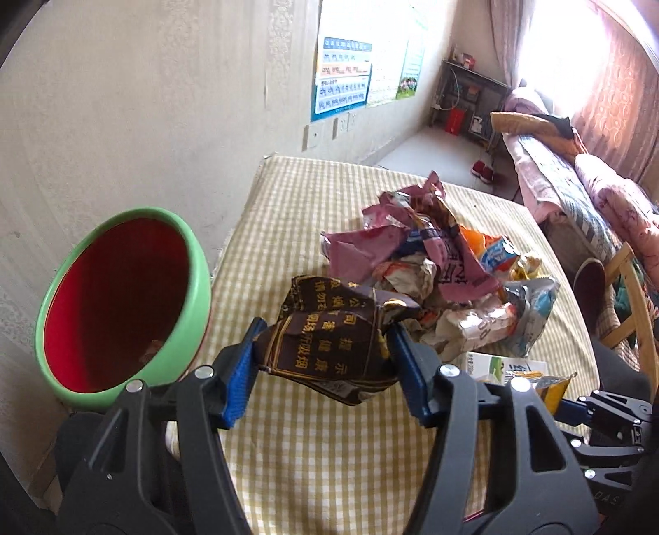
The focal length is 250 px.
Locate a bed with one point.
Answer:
[576,194]

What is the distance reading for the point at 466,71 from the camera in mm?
1719

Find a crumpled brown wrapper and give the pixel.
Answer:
(329, 353)

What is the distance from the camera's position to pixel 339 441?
0.522 ft

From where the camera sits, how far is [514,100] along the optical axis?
1.390 metres

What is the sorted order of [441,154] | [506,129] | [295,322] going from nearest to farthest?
[295,322] < [506,129] < [441,154]

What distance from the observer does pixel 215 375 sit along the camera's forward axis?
7.3 cm

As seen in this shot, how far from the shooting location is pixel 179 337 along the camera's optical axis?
0.169 m

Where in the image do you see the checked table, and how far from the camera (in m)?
(329, 461), 0.148 m

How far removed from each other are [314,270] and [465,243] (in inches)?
6.00

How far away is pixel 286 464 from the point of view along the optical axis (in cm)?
14.1

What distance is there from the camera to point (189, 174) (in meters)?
0.454

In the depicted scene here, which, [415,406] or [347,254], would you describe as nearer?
[415,406]

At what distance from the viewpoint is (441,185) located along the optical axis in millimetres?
237

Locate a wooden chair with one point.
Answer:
(634, 304)

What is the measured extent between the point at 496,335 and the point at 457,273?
0.234 ft

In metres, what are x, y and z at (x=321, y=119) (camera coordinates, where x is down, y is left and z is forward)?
(-0.464, 0.022, 0.757)

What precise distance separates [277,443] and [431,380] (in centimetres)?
14.7

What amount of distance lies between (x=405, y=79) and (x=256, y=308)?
1512 mm

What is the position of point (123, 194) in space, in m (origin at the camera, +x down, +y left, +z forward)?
(-0.115, 0.368, 0.335)

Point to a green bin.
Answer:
[186,263]

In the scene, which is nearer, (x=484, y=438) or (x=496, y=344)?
(x=484, y=438)
